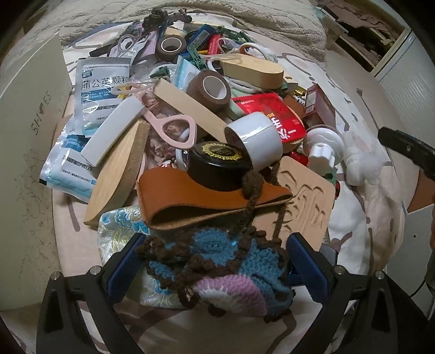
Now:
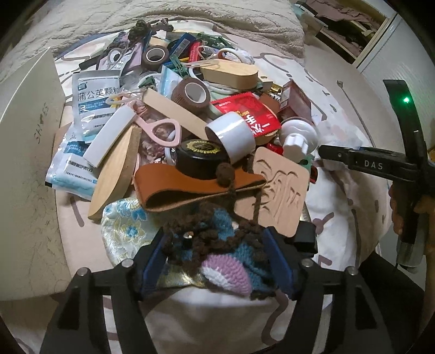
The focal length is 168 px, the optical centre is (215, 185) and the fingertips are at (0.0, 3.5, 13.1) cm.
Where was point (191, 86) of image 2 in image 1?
[210, 80]
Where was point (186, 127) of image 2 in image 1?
[203, 127]
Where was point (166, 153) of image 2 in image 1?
[177, 155]
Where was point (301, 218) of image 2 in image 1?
[323, 240]
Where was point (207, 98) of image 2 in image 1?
[228, 94]
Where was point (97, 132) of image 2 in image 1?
[99, 125]
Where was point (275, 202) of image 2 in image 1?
[298, 221]
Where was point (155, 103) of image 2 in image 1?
[168, 96]
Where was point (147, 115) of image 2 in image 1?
[157, 109]
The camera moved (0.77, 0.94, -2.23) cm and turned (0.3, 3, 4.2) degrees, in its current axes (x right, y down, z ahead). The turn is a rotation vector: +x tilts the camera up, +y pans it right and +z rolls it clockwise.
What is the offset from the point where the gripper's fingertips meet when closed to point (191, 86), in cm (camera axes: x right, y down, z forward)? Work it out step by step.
In image 1: (210, 80)
Lens distortion: too large to triangulate
Depth ≈ 15.8 cm
Right of the camera ≈ -2.7 cm
Down from the camera ≈ -10.8 cm
Offset = (right, down, depth) - fingertips = (-2.7, -10.8, 15.8) - (0.0, 3.5, 13.1) = (-2.7, -14.3, 2.7) cm
Would the fingertips close on that exact spot? no
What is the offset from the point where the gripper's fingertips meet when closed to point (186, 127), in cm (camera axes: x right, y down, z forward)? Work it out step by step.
In image 1: (203, 127)
Lens distortion: small
Without the rotation = (203, 127) rotated by (-0.3, -3, -4.2) degrees = (190, 129)
Shift in x = 190 - 186 = 4 px, too small to triangulate
Depth ≈ 14.8 cm
Right of the camera ≈ -2.7 cm
Down from the camera ≈ -5.4 cm
Offset = (right, down, depth) - fingertips = (-2.7, -5.4, 14.8) - (0.0, 3.5, 13.1) = (-2.7, -8.9, 1.7) cm
Would the fingertips close on that exact spot? no
